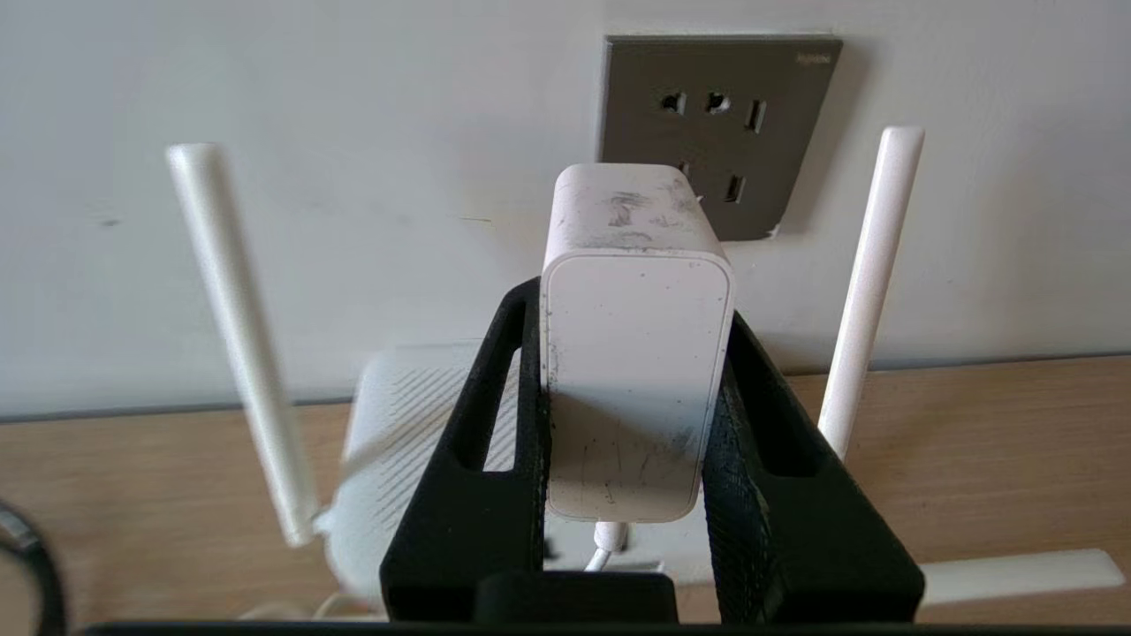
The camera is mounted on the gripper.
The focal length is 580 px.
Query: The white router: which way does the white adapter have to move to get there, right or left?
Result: left
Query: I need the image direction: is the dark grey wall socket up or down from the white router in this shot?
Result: up
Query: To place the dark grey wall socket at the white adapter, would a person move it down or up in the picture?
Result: down
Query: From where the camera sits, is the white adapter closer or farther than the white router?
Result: closer
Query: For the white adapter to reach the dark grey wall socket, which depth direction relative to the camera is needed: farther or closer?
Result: farther
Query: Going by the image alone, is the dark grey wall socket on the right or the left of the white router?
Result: right
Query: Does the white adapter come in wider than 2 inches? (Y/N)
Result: N
